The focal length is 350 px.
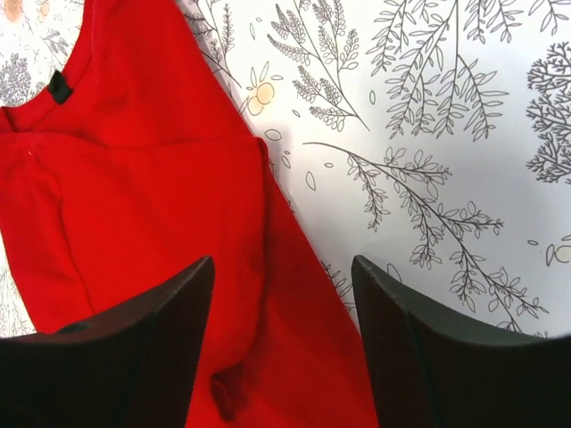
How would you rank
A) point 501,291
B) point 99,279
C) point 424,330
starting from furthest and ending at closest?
point 99,279, point 501,291, point 424,330

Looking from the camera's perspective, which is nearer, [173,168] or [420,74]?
[420,74]

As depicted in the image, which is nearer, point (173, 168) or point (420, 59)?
point (420, 59)

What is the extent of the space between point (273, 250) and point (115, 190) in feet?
0.37

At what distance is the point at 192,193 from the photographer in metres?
0.18

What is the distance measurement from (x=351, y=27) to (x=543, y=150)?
90 mm

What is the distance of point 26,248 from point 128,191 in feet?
0.39

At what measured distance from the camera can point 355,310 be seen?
15.4 cm

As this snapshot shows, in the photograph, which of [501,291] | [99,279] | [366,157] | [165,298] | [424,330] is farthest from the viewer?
[99,279]

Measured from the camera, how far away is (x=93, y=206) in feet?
0.73

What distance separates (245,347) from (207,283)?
0.177 ft

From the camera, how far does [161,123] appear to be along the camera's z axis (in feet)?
0.63

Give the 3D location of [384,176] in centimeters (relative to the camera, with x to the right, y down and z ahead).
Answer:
(4.1, -1.7, 14.6)

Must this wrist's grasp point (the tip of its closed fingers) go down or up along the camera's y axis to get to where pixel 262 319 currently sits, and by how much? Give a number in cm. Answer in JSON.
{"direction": "down", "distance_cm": 3.0}

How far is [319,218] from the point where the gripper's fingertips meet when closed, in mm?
28

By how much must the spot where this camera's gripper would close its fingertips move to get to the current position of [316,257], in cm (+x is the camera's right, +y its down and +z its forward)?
(1.5, -0.1, 0.9)

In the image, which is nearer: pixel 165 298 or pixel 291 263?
pixel 165 298

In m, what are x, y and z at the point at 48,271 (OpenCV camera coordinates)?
(-0.173, 0.039, 0.253)

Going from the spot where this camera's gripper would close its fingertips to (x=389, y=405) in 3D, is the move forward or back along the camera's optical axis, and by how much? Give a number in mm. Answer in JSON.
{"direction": "back", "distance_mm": 51}

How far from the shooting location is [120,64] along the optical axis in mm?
203

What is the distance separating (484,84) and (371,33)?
0.05m

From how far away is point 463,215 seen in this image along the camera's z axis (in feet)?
0.43

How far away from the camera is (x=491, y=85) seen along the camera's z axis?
0.13 metres

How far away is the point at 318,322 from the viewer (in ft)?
0.52

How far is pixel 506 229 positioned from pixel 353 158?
0.211 feet

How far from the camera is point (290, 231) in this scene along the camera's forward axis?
0.530 ft

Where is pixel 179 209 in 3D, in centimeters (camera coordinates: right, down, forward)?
(-5.7, -0.4, 18.7)
